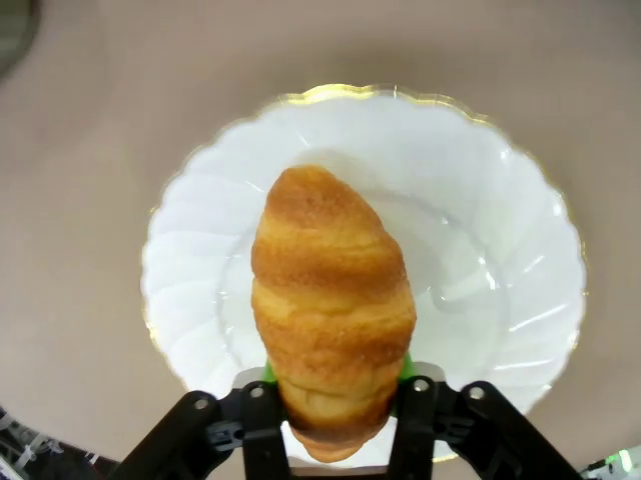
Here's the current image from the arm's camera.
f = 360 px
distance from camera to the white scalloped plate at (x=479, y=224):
13.1 centimetres
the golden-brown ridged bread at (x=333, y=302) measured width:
4.6 centimetres
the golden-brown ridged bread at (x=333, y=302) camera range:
9.6 centimetres
